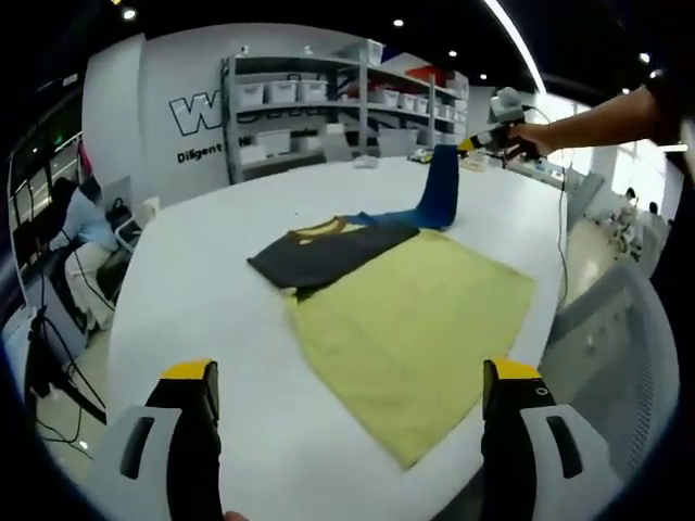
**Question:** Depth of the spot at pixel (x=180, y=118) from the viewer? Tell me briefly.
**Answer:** Roughly 1.563 m from the viewpoint.

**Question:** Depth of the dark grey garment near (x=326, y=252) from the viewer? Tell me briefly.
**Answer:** Roughly 0.402 m from the viewpoint.

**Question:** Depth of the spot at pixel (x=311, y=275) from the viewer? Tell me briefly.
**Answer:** Roughly 0.342 m from the viewpoint.

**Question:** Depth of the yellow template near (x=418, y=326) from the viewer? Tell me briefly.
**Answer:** Roughly 0.265 m from the viewpoint.

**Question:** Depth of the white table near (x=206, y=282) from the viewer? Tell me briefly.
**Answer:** Roughly 0.335 m from the viewpoint.

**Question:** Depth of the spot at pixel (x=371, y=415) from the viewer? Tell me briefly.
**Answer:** Roughly 0.174 m from the viewpoint.

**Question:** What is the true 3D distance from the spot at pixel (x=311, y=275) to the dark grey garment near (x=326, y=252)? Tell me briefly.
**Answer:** About 0.072 m.

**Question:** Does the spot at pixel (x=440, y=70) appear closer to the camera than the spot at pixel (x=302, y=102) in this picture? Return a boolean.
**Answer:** False

